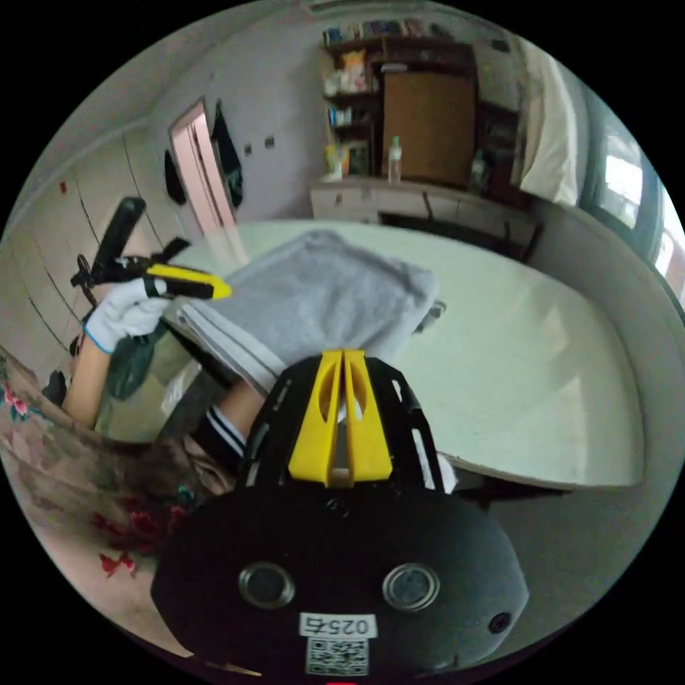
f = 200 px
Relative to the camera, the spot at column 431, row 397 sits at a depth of 7.1in.
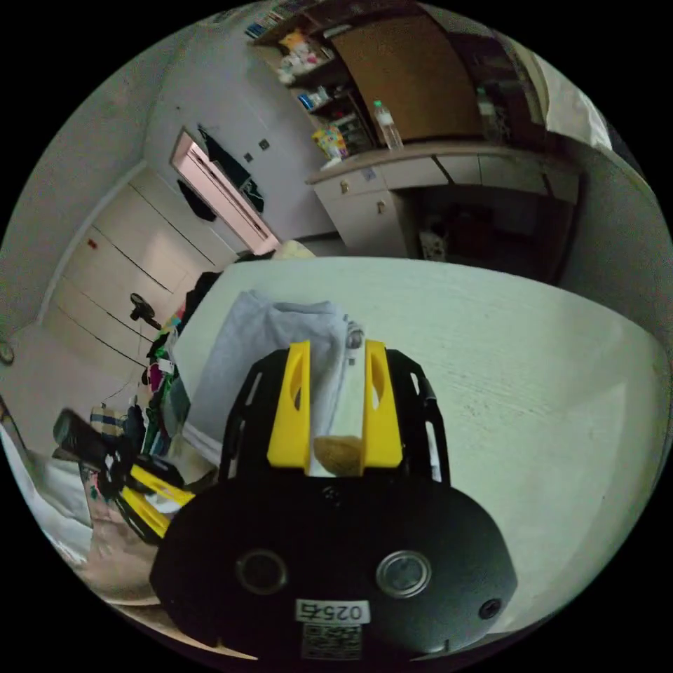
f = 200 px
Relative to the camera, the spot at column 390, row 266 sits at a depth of 11.9in.
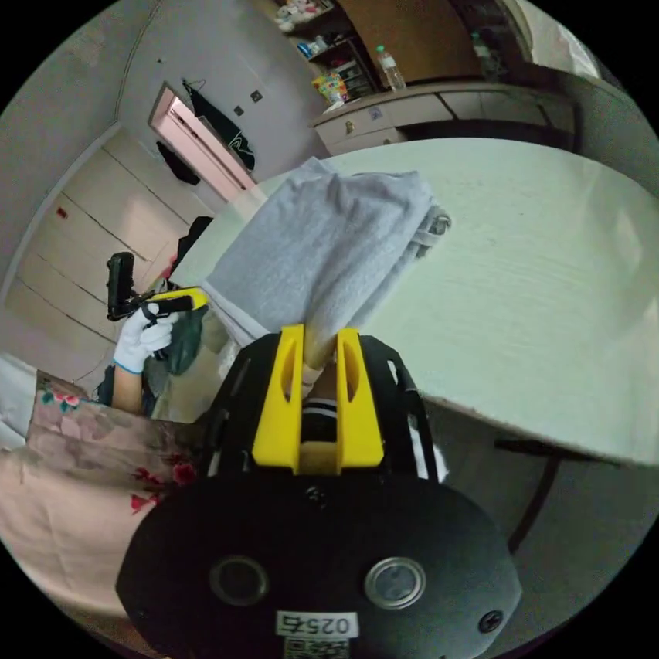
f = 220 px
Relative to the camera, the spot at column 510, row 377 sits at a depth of 4.5in.
